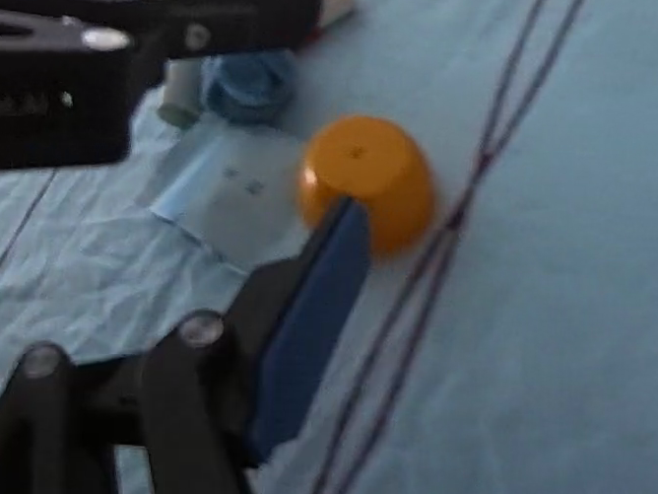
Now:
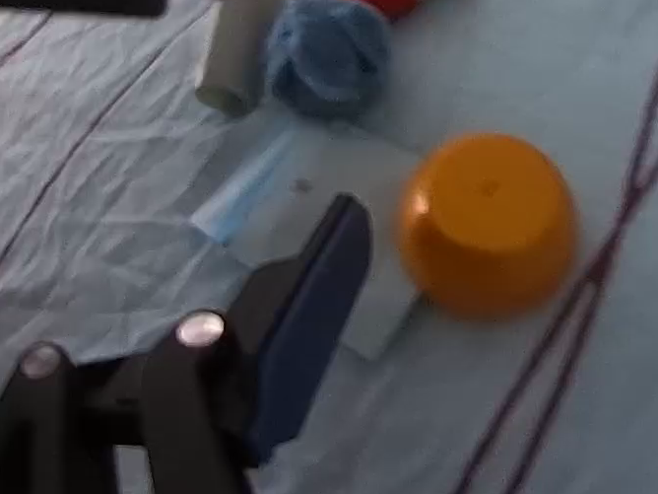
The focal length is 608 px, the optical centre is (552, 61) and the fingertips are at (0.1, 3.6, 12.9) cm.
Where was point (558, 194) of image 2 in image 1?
[408, 155]
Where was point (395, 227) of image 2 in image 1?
[296, 197]
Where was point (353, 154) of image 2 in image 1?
[268, 147]
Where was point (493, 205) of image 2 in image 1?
[360, 167]
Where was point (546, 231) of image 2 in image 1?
[396, 180]
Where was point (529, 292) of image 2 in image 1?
[399, 238]
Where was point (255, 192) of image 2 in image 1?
[195, 181]
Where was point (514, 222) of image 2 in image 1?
[375, 177]
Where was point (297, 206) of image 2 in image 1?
[227, 187]
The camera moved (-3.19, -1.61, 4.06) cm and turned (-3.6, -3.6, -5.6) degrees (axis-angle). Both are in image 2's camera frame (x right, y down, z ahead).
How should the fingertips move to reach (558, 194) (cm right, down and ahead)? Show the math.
Same point in image 1: (408, 155)
Lens distortion: small
Corrected for the turn = (408, 155) rotated by (3.6, 3.6, 5.6) degrees = (442, 103)
Parallax in x = 442 - 558 = -116 px
Pixels from centre = 442 - 552 = -110 px
Depth = (focal length · move right - pixels from centre · move ahead) / parallax = (608 · (-3.19) - (-110) · 4.06) / (-116) = (-1939.52 - (-446.6)) / (-116) = -1492.92 / (-116) = 12.9 cm
Right of the camera = (x - centre x) · depth / focal length = (558 - 552) · 12.9 / 608 = 0.1 cm
Down from the camera = (y - centre y) · depth / focal length = (194 - 61) · 12.9 / 608 = 2.8 cm
Offset = (right, down, depth) - fingertips = (0.1, 2.8, 12.9) - (0.1, 3.6, 12.9) = (0.0, -0.8, 0.0) cm
Between the fingers? yes
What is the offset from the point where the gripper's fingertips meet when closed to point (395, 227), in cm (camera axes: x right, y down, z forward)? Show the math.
Same point in image 1: (296, 197)
Lens distortion: noticeable, but triangulation still works here
Corrected for the turn = (296, 197) rotated by (3.6, 3.6, 5.6) degrees = (333, 132)
Parallax in y = 132 - 227 = -95 px
Pixels from centre = 132 - 61 = 71 px
Depth = (focal length · move down - pixels from centre · move ahead) / parallax = (608 · (-1.61) - 71 · 4.06) / (-95) = (-978.88 - 288.26) / (-95) = -1267.14 / (-95) = 13.3 cm
Right of the camera ≈ -3.6 cm
Down from the camera ≈ 3.9 cm
Offset = (right, down, depth) - fingertips = (-3.6, 3.9, 13.3) - (0.1, 3.6, 12.9) = (-3.7, 0.3, 0.4) cm
Between the fingers? maybe
